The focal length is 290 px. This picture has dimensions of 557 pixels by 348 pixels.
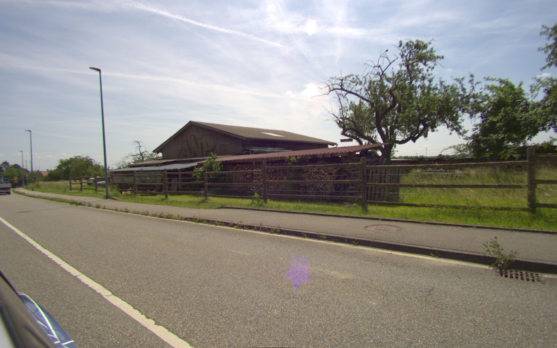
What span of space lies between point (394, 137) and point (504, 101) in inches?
206

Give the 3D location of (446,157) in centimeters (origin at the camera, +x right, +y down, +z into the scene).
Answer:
(1648, -148, 2775)

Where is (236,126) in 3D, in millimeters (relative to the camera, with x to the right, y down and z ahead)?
(-4540, -5381, 34561)

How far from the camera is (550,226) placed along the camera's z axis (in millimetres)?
5450

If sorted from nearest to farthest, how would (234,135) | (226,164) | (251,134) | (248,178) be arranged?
(248,178) → (226,164) → (234,135) → (251,134)

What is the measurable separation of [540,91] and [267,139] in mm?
18149

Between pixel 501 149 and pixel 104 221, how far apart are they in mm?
16059

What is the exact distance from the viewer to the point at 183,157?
3215 cm

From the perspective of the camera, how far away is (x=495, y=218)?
6.32m

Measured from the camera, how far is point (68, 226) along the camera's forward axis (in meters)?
9.29

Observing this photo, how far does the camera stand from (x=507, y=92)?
1374cm

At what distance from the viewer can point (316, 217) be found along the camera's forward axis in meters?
7.89

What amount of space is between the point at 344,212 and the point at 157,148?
3195 centimetres

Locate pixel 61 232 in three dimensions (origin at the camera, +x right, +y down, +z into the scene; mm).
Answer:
(-6078, 1641, 8272)

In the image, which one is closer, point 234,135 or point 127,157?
point 234,135

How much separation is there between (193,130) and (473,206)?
2749 cm

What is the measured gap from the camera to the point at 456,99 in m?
13.2

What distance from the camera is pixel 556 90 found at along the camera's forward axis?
487 inches

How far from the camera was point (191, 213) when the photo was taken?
10.6 m

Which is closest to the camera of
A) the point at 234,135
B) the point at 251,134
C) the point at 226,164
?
the point at 226,164

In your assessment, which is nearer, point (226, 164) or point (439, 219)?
point (439, 219)

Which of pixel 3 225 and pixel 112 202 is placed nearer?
pixel 3 225

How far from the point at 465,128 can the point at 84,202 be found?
79.7 feet
